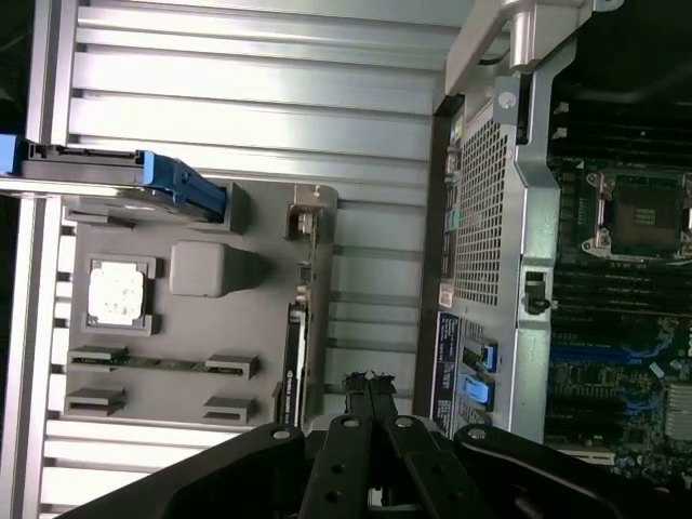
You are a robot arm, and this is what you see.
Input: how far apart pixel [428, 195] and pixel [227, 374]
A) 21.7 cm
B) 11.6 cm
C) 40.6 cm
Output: A
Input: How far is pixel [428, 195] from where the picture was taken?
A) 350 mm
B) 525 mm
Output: A
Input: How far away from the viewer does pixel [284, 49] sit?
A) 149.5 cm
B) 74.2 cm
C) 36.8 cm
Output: C
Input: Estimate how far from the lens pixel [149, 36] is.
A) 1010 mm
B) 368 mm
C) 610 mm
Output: B
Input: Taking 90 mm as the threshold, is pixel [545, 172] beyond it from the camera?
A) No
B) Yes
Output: B
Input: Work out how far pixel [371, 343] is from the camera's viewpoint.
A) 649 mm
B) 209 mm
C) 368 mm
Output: C
